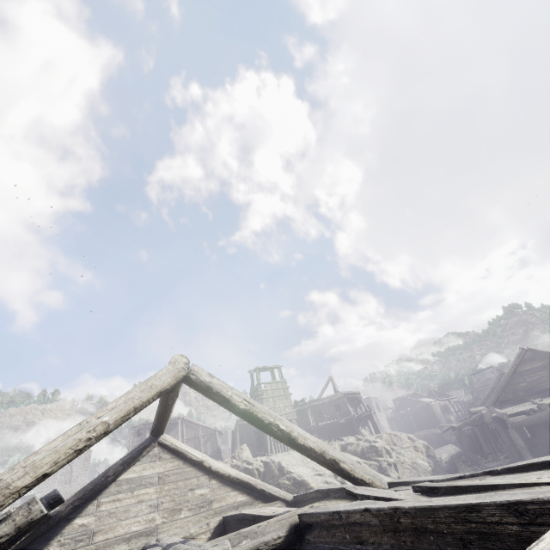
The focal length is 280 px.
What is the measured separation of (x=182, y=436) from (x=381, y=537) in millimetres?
45646

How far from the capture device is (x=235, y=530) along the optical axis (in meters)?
7.21

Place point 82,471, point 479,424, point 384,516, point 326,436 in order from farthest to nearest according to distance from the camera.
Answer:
point 82,471 > point 326,436 > point 479,424 > point 384,516

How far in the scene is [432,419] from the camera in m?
57.8

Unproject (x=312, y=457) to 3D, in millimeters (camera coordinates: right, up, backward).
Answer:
(809, -3951, -5949)

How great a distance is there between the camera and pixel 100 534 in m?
6.93

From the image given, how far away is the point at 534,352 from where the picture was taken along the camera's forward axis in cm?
1995

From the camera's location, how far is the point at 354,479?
599cm

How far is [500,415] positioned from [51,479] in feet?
187

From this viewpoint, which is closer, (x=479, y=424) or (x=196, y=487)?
(x=196, y=487)

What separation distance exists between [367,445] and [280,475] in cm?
862

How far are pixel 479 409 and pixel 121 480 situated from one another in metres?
27.5

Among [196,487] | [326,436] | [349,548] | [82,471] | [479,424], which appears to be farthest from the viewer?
[82,471]

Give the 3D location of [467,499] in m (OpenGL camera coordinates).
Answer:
(2.12, -2.46, -3.02)

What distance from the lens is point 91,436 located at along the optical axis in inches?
171

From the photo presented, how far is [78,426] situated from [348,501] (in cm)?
546

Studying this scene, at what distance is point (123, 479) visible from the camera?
307 inches

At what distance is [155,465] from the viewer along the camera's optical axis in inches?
328

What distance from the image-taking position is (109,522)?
7137 mm

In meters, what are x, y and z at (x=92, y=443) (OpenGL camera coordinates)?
(-2.92, -2.68, -4.39)

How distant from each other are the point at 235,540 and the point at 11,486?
3.40m

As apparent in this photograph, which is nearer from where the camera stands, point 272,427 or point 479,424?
point 272,427

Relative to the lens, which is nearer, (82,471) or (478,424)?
(478,424)
